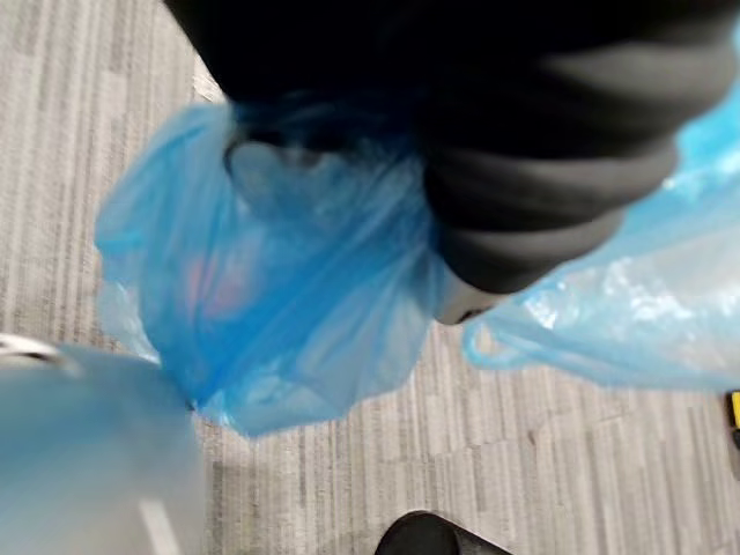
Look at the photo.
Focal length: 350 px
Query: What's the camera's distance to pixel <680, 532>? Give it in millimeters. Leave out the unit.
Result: 1070
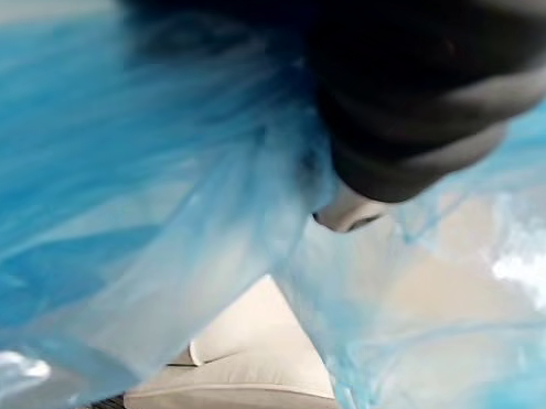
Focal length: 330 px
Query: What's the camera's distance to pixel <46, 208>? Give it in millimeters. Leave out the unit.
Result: 90
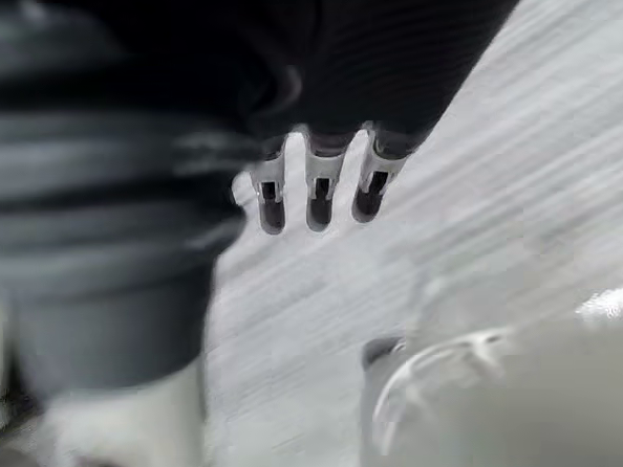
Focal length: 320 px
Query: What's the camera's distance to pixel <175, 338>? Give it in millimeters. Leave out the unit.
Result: 66
